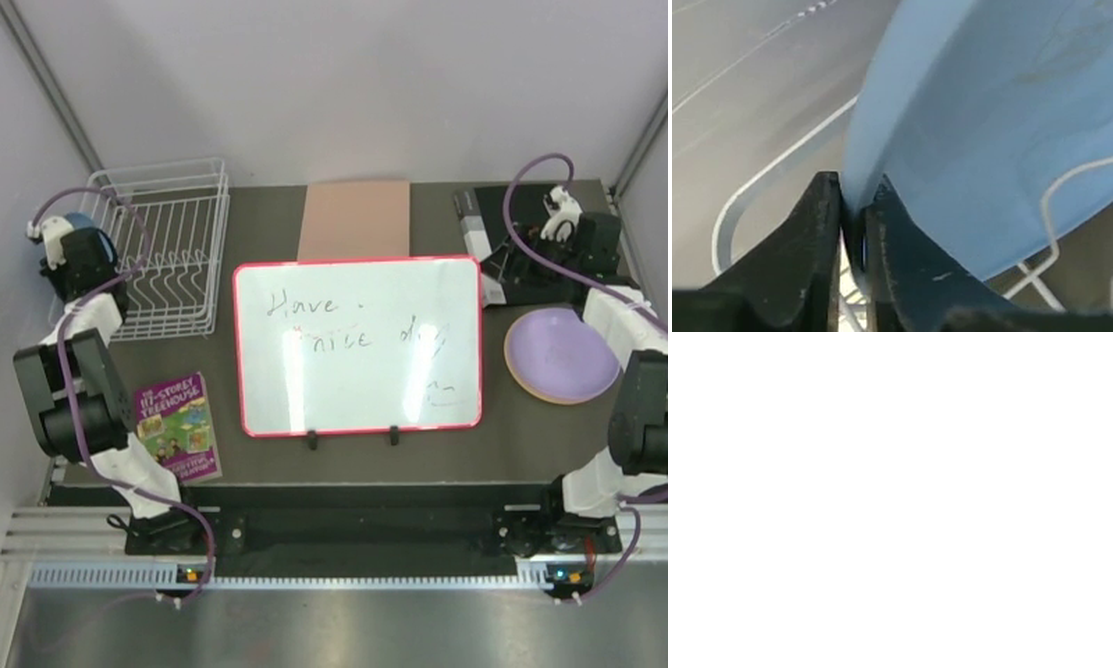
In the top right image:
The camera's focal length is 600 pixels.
the surface at [865, 192] or the surface at [1069, 288] nearer to camera
Options: the surface at [865, 192] | the surface at [1069, 288]
the surface at [865, 192]
I need to know: is the surface at [825, 99] over 410 mm from the camera?
Options: Yes | No
No
Relative to the camera, is the surface at [769, 34] farther off than the surface at [993, 30]?
Options: No | Yes
Yes
The surface at [786, 226] and the surface at [1052, 122]: which of them is farther from the lens?
Options: the surface at [1052, 122] | the surface at [786, 226]
the surface at [1052, 122]
